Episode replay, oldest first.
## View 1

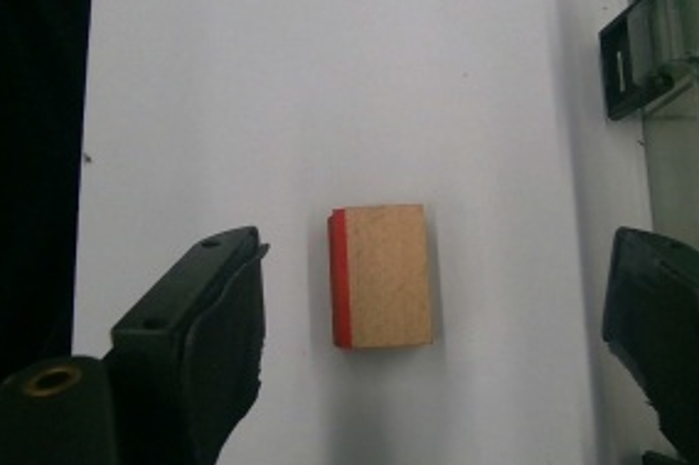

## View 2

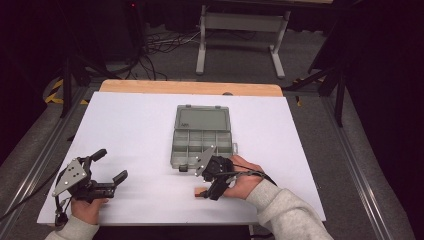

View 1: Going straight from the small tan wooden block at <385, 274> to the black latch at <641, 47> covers 8.7 cm.
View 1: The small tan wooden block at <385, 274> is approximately 2.5 cm in width.
